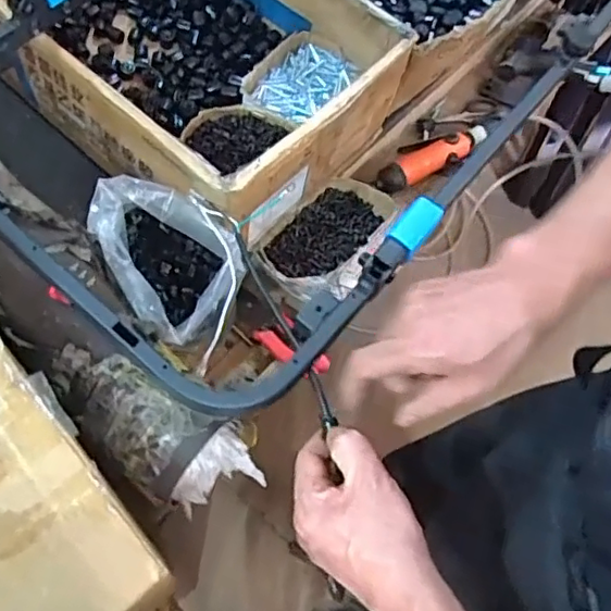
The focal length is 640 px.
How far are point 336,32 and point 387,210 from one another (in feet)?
0.86

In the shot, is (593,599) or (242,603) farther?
(242,603)

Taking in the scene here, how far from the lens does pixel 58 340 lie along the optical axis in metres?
0.55

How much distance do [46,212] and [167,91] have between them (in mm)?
342

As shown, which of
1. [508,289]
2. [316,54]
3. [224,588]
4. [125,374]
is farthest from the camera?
[224,588]

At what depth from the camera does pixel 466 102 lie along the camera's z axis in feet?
3.50

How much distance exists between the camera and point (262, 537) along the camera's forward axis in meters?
1.36

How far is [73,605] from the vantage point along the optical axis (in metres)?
0.41

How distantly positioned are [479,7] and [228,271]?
635 mm

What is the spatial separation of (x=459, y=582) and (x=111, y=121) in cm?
60.8

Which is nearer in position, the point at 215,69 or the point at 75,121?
the point at 75,121

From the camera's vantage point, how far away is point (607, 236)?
458 millimetres

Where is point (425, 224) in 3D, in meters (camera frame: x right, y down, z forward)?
(0.102, -0.072, 0.567)

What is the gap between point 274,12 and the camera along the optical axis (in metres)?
0.91

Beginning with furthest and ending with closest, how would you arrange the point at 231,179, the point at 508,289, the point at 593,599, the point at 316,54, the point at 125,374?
1. the point at 316,54
2. the point at 231,179
3. the point at 125,374
4. the point at 508,289
5. the point at 593,599

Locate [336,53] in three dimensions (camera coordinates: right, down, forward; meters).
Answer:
(0.043, -0.353, 0.879)

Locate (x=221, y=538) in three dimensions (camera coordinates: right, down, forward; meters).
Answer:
(-0.175, 0.468, 1.331)

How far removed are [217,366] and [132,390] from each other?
0.27 m

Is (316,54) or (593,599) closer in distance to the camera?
(593,599)

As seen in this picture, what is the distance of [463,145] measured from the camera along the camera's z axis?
3.114 feet

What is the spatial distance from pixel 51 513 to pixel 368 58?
0.69 meters

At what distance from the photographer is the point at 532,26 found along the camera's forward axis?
1.17 metres

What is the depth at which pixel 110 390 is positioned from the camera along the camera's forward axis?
0.53 meters
